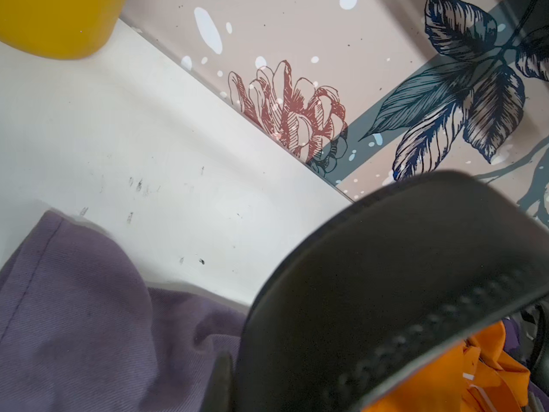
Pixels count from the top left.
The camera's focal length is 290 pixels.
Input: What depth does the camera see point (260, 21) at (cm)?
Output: 41.6
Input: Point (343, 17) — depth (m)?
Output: 0.417
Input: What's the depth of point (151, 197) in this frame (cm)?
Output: 28.7
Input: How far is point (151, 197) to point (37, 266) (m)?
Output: 0.122
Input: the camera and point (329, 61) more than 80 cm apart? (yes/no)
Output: no
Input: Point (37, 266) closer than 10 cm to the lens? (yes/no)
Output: no
